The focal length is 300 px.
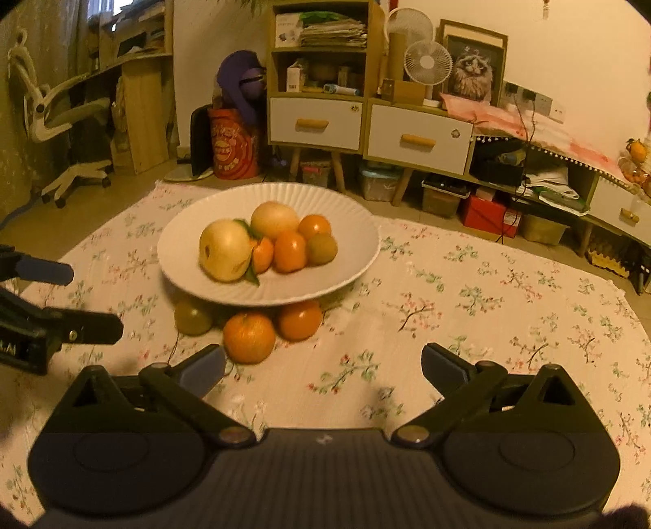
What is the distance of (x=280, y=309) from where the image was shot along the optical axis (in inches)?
9.09

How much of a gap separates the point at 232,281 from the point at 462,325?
203mm

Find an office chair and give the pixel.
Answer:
(57, 131)

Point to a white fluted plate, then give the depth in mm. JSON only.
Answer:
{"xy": [338, 261], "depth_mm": 274}

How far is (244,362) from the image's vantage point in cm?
20.8

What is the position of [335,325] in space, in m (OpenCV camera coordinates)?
(0.010, 0.040, 0.245)

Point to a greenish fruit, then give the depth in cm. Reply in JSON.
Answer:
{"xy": [192, 318], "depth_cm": 22.0}

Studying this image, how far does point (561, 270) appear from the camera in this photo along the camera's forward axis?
1.053 feet

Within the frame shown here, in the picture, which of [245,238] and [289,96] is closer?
[245,238]

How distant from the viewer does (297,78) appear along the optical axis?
97.3 centimetres

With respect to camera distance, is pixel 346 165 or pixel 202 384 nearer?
pixel 202 384

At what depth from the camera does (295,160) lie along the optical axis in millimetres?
1190

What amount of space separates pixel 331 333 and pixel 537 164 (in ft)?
3.634

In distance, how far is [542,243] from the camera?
1014 millimetres

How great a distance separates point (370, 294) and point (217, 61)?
1.610m

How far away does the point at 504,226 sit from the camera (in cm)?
101.8

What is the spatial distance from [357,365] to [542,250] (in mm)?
1159

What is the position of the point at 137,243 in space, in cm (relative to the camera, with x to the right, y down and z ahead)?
(-22.7, -4.1, 31.9)

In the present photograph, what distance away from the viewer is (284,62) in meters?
0.986

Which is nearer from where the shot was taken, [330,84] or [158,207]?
[158,207]
